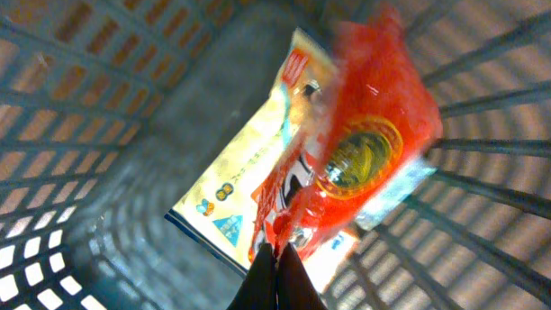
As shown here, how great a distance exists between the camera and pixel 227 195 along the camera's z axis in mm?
283

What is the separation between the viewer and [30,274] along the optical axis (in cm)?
27.5

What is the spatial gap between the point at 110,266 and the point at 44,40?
0.857 ft

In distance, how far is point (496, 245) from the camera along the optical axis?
0.158 meters

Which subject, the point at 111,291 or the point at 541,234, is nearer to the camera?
the point at 541,234

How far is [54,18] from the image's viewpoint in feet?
0.458

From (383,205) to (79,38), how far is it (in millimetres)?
234

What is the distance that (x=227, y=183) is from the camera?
28.4 centimetres

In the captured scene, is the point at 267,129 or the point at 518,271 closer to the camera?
the point at 518,271

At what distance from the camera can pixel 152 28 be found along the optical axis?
0.197m

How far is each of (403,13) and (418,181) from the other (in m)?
0.127

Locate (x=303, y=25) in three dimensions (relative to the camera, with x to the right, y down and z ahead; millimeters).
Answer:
(27, -124, 280)

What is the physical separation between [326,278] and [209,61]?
0.728 feet

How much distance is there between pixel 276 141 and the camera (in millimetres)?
272

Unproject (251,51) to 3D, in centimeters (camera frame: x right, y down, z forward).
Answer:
(-2.3, -10.1, 28.8)

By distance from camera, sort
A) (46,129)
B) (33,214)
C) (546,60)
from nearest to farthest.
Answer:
(546,60) < (46,129) < (33,214)

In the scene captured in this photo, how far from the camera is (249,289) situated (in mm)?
64

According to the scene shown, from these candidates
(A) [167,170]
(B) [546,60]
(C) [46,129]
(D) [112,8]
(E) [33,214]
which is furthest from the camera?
(A) [167,170]

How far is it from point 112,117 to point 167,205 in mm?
113

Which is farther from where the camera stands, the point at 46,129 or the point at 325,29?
the point at 325,29

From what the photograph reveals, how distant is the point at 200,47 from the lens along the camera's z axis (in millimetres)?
262

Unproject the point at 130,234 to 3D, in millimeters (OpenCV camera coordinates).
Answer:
(-156, 86, 316)
